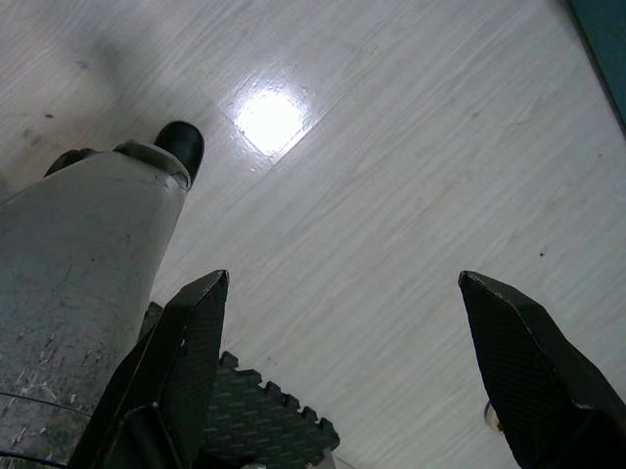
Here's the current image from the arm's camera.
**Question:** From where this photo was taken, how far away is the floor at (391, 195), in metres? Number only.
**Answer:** 0.663

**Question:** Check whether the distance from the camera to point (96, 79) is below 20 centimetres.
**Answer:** no

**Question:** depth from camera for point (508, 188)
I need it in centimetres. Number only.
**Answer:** 70.2

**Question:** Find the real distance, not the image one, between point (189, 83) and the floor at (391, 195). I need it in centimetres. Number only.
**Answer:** 35.7

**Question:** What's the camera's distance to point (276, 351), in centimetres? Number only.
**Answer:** 69.3

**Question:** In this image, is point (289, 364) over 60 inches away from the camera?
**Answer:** no

